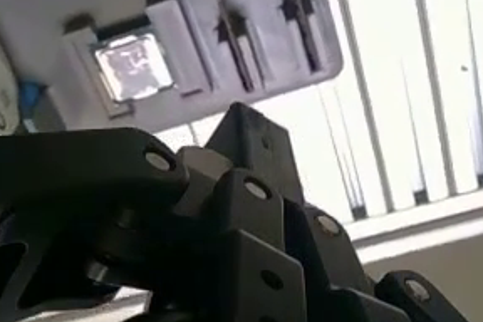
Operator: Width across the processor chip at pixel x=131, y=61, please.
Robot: 1.4 inches.
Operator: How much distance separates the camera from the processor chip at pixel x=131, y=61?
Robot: 13.7 inches.
